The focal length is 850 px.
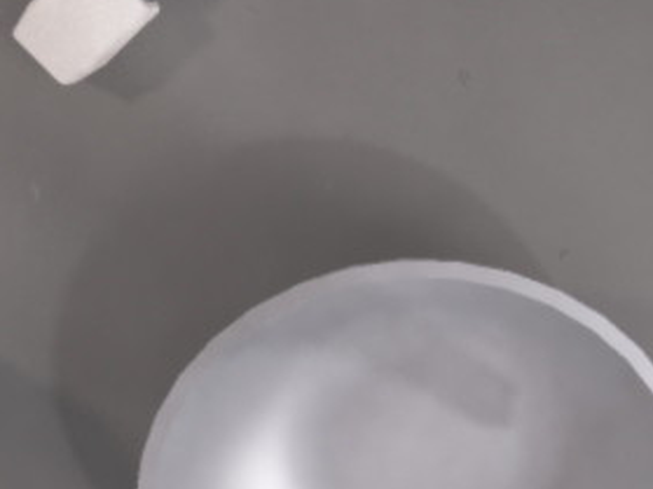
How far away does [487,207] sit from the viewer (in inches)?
6.74

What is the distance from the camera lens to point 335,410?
0.604 feet

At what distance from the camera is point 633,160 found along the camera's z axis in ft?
0.54

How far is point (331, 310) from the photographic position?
16.8 centimetres

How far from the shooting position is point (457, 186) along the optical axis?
0.559ft
